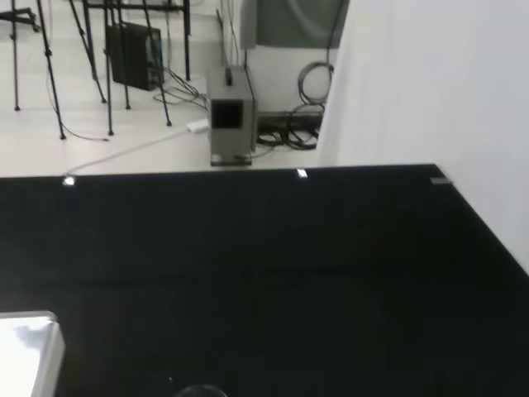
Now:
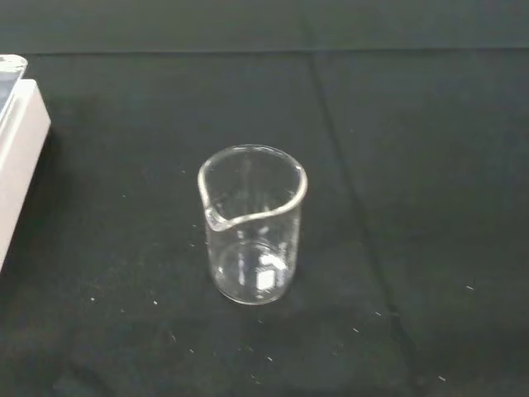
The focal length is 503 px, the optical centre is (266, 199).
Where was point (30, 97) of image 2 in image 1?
[53, 338]
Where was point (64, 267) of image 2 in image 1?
out of view
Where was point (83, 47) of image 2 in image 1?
[84, 274]
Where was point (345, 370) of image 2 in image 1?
out of view
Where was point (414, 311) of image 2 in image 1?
out of view
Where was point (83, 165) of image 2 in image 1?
[85, 381]
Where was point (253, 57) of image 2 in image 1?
[206, 276]
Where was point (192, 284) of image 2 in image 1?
out of view
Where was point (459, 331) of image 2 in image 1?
out of view
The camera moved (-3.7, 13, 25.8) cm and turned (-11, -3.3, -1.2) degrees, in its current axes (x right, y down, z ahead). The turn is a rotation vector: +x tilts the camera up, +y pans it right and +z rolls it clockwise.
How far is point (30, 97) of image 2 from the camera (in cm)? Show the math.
Match in image 1: (53, 338)
Lens distortion: small
Corrected for the turn = (53, 338) rotated by (11, 3.3, 1.2) degrees = (91, 232)
Shift in y = 232 - 97 = 135 px
Pixels from centre = 232 - 199 = 33 px
Depth = (focal length * move down - pixels from centre * move ahead) / shift = (503 * 13 - 33 * 25.8) / 135 = (6539 - 851.4) / 135 = 5687.6 / 135 = 42.1 cm
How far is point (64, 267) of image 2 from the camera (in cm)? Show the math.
Match in image 1: out of view, so can't triangulate
Depth: about 37.6 cm
